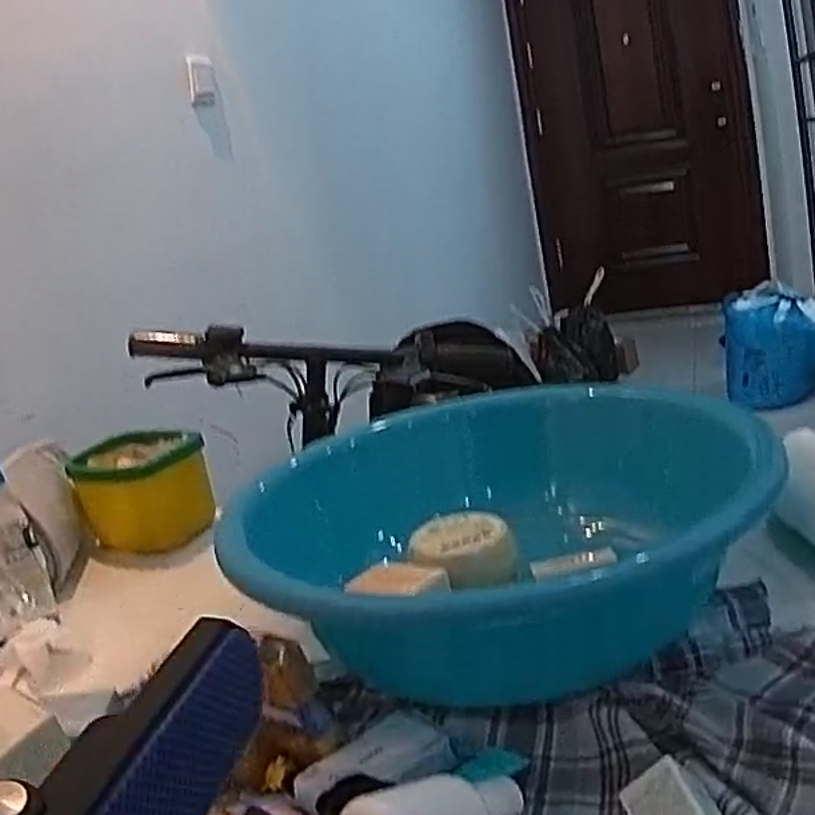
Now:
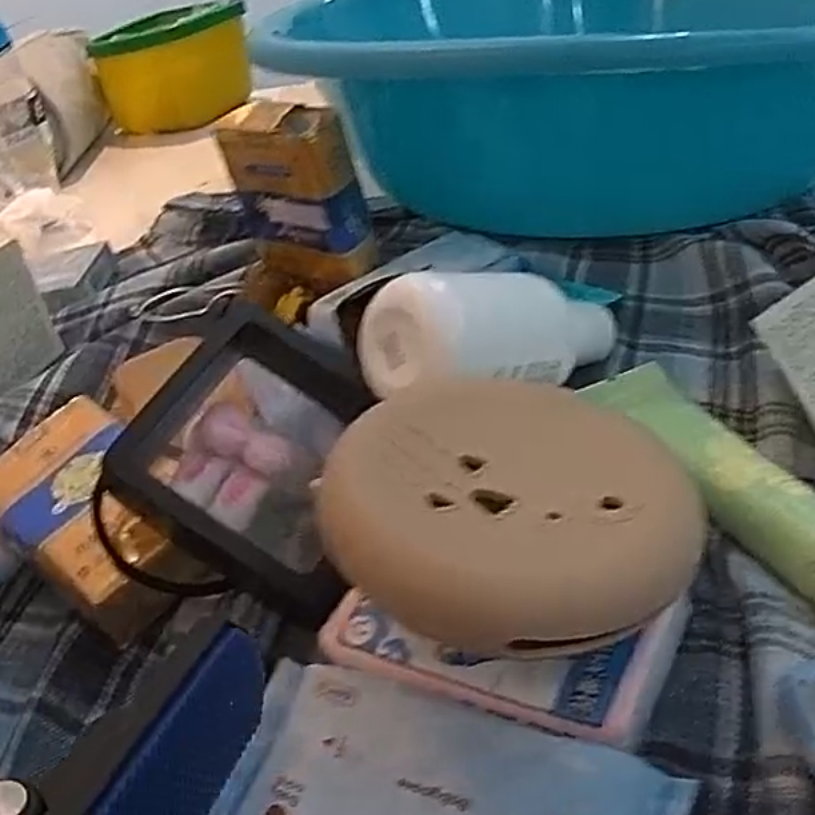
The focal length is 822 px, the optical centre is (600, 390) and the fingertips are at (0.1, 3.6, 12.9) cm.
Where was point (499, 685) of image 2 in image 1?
out of view
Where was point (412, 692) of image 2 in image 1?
out of view
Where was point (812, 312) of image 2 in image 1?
[658, 790]
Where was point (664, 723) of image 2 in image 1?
out of view
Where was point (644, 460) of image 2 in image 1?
out of view
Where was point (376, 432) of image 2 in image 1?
out of view
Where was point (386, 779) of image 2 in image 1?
out of view
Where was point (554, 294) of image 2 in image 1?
[472, 790]
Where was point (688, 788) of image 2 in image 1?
out of view
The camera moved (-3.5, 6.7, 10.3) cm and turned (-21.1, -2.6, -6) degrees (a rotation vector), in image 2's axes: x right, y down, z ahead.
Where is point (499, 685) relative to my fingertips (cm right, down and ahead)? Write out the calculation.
Same point in image 1: out of view, so can't triangulate
Estimated depth ≈ 15.9 cm
Right of the camera ≈ -2.0 cm
Down from the camera ≈ 6.0 cm
Offset = (right, down, depth) - fingertips = (-2.0, 6.0, 15.9) - (0.1, 3.6, 12.9) = (-2.1, 2.4, 3.0) cm
If I closed now, would that point be between the fingertips? no
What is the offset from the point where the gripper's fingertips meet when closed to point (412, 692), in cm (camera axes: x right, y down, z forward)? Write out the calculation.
Same point in image 1: out of view, so can't triangulate
Estimated depth ≈ 15.5 cm
Right of the camera ≈ -3.8 cm
Down from the camera ≈ 6.1 cm
Offset = (right, down, depth) - fingertips = (-3.8, 6.1, 15.5) - (0.1, 3.6, 12.9) = (-3.9, 2.5, 2.6) cm
If I closed now, would that point be between the fingertips? no
